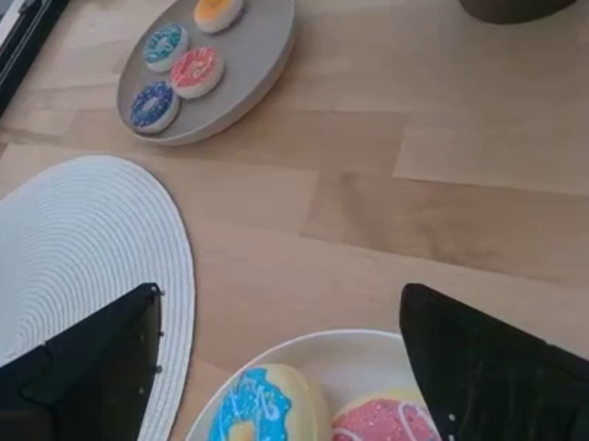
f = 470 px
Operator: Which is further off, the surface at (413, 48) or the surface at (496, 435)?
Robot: surface at (413, 48)
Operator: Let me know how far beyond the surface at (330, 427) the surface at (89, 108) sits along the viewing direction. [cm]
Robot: 28.8
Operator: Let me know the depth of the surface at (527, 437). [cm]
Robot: 7.2
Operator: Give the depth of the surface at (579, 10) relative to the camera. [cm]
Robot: 28.9
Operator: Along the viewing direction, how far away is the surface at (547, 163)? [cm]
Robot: 25.8
